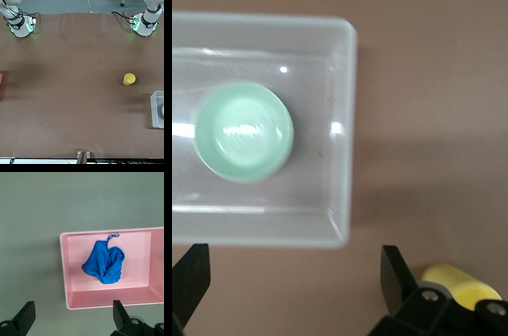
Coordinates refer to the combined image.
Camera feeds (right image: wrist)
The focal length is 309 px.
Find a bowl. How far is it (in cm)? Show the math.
Location: (244, 132)
Endpoints: (243, 81), (243, 183)
Apparent size = 183 − 81 = 102 px
Physical size ≈ 13.3 cm
Distance from the camera = focal length × physical size ÷ apparent size = 309 × 13.3 ÷ 102 = 40.3 cm
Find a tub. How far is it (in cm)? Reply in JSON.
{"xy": [343, 138], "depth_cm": 34.4}
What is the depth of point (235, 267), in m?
0.420
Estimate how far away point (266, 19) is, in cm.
30.7
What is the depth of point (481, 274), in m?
0.440
